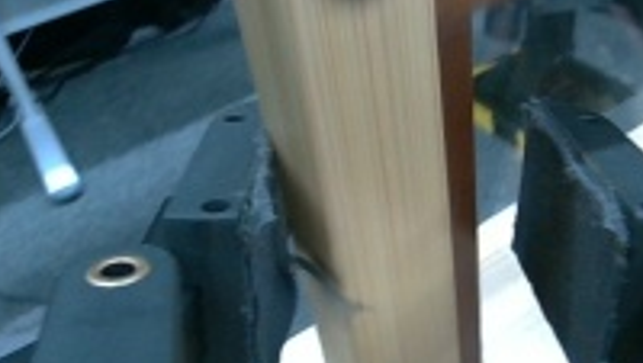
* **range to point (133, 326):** 2.6 inches
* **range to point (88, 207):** 61.7 inches
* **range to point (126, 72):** 79.6 inches
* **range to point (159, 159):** 66.0 inches
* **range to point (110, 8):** 82.2 inches
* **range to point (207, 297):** 3.2 inches
